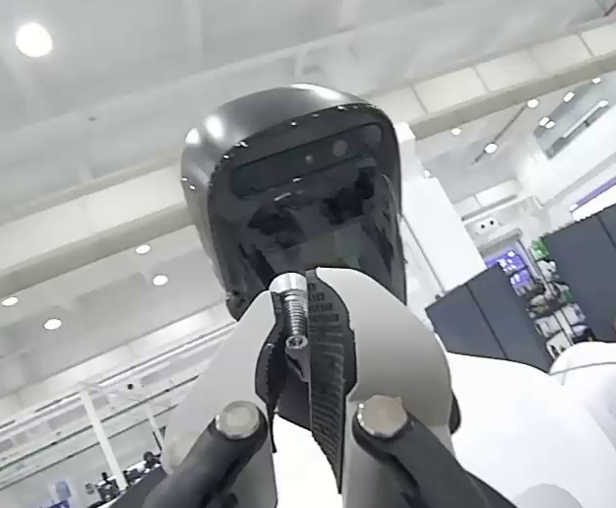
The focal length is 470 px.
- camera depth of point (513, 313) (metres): 3.95
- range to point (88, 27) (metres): 3.90
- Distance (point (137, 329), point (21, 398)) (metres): 1.88
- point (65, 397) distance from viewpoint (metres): 6.48
